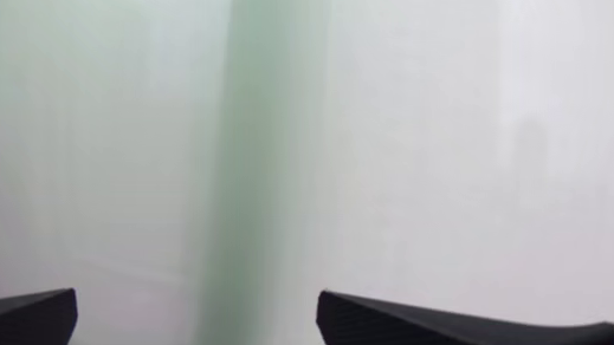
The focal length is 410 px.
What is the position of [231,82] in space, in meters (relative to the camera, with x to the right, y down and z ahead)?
(-0.094, -0.117, 0.510)

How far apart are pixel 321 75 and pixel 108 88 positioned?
0.295 meters

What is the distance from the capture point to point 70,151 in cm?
52.7

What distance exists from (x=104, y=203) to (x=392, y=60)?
0.441 m

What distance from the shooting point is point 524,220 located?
1.665 feet

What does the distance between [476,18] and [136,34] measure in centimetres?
46.5

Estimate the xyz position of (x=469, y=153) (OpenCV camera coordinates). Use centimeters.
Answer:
(21.5, -2.7, 50.6)

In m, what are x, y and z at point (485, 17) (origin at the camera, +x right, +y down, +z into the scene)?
(0.253, -0.206, 0.489)

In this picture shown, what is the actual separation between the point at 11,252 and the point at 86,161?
23.5cm

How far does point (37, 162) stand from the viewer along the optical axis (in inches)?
20.86

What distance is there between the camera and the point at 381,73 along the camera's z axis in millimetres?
503

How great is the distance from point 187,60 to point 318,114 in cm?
18.5

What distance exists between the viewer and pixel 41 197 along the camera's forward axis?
0.534 metres

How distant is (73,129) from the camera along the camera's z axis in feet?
1.717

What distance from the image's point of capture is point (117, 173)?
0.527 metres

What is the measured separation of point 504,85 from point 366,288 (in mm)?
327

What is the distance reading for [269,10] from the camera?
0.501 meters

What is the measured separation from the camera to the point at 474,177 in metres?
0.508
